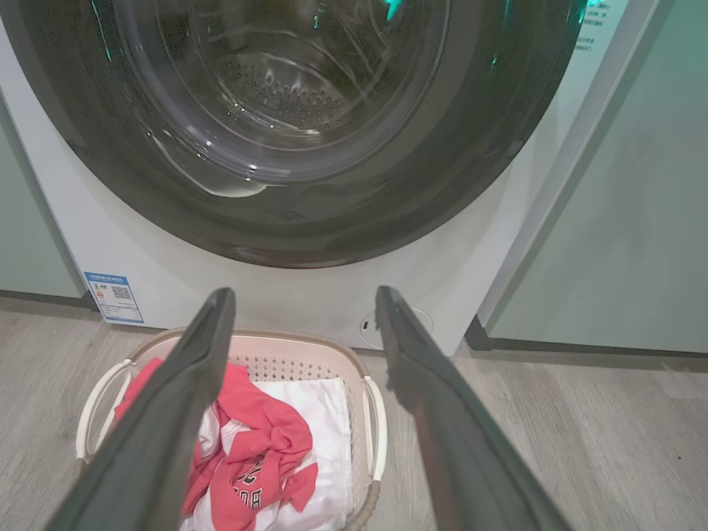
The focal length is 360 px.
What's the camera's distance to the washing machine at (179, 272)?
That's 509 mm.
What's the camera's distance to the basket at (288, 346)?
That's 483 mm.
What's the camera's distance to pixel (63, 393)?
That's 521 mm.
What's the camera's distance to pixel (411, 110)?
That's 354 mm.
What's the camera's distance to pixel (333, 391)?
That's 490 mm.
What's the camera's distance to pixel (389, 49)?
That's 337 mm.
